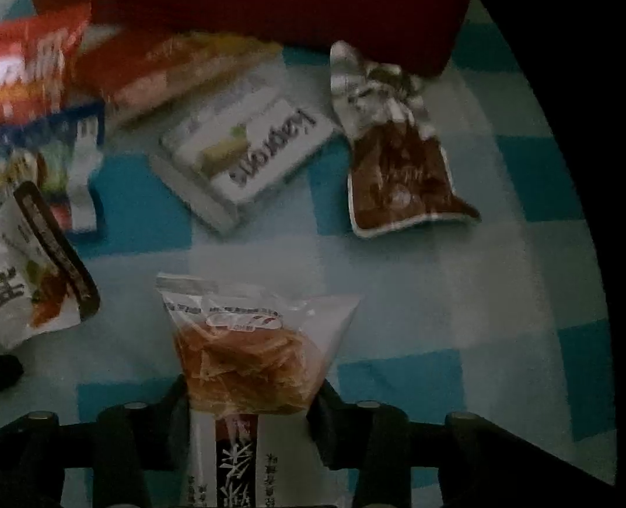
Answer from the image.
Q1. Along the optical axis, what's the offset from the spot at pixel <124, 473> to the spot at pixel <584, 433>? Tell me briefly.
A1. By about 10.9 cm.

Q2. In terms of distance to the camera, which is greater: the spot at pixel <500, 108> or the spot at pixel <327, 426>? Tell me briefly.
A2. The spot at pixel <500, 108> is deeper.

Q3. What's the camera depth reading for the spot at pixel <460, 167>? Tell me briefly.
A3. I'd estimate 22.0 cm.

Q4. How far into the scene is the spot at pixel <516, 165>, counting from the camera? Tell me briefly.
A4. The spot at pixel <516, 165> sits about 22.6 cm away.

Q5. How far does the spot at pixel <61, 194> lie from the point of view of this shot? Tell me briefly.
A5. Maybe 17.4 cm.

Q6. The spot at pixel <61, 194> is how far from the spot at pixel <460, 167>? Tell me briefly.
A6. Close to 19.8 cm.

